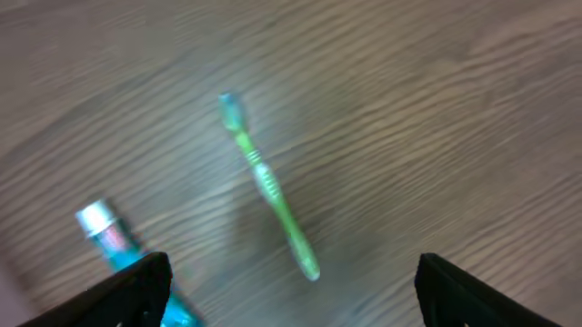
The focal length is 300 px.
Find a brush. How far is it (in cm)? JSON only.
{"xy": [269, 187], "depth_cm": 26.0}
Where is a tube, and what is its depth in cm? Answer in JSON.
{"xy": [115, 241], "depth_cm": 23.8}
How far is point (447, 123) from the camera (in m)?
0.290
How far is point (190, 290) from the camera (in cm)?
26.2
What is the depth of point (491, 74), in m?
0.296
